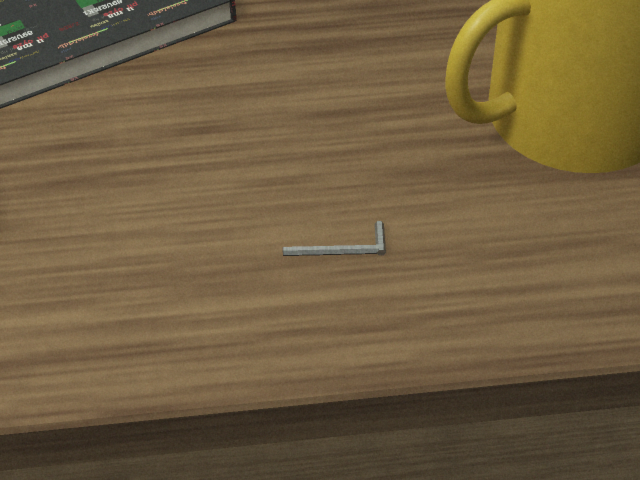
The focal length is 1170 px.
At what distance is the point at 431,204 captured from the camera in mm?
535

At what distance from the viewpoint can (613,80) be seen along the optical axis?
50.5 cm

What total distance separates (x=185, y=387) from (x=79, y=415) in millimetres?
43

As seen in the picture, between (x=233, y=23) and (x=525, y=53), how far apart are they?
17.9cm

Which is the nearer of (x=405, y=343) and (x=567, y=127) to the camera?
(x=405, y=343)

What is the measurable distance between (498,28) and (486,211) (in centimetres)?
8.5

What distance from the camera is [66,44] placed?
1.947 ft

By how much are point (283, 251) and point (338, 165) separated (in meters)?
0.062

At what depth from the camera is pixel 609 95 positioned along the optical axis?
511mm

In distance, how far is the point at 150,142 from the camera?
1.856 ft

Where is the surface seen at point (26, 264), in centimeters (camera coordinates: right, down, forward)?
(-12.9, 1.1, 51.5)

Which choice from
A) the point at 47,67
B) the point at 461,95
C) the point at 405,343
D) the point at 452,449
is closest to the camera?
the point at 405,343

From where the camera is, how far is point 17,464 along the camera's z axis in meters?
0.476

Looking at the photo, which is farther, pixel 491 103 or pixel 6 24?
pixel 6 24

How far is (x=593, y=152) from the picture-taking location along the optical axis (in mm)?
537

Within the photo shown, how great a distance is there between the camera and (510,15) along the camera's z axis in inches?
19.52

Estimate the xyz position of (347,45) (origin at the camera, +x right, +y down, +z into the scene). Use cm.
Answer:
(1.4, -10.2, 61.2)
